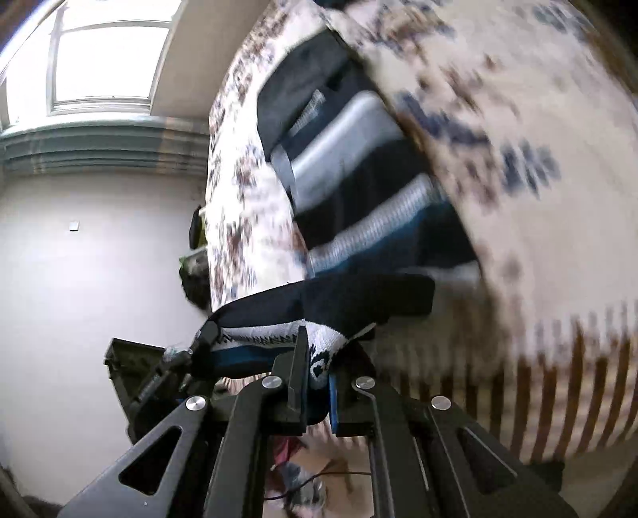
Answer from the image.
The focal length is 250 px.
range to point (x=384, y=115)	28.8 centimeters
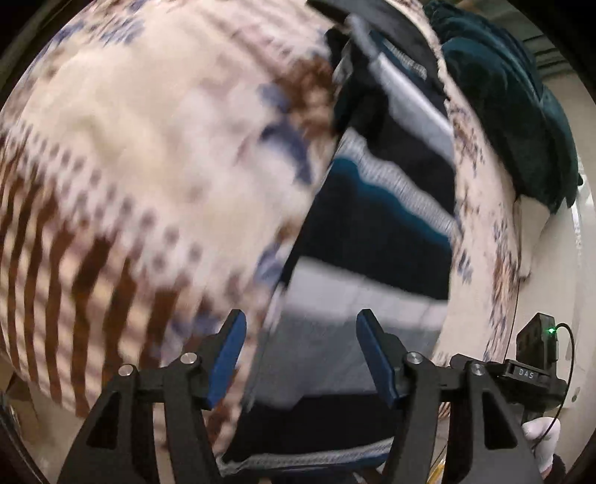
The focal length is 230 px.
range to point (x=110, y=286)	10.9 centimeters
